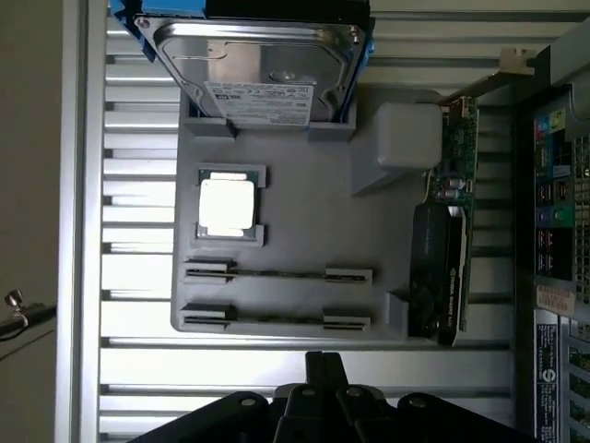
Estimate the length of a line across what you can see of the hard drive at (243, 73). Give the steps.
Actual span ≈ 10.2 cm
Edge pixels: (168, 70), (356, 78)
Span in pixels = √((356 − 168)² + (78 − 70)²) = 188 px
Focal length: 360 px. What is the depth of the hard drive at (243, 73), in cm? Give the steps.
Depth = focal length × actual span / span in pixels = 360 × 10.2 / 188 = 19.5 cm
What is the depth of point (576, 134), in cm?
24.5
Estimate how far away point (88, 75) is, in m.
0.309
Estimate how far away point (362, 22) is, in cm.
15.2
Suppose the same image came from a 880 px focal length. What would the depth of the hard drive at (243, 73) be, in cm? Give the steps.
Depth = focal length × actual span / span in pixels = 880 × 10.2 / 188 = 47.7 cm
